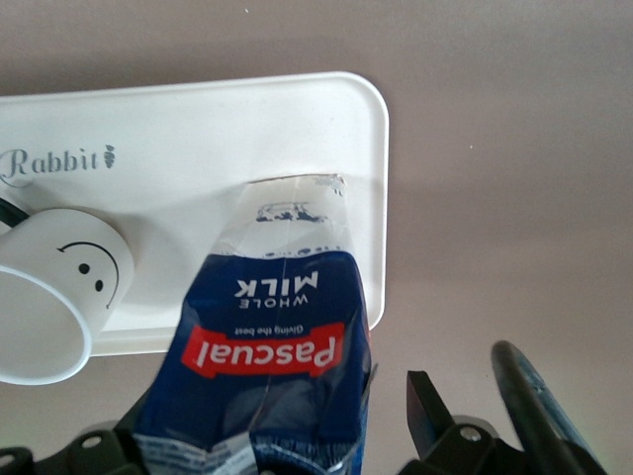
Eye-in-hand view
Which way in the onboard image, up or down, gets the tool pointing at the milk at [272, 327]?
A. up
B. down
A.
How far do I need to slide sideways to line up with the milk at [272, 327]? [cm]
0.5 cm to the left
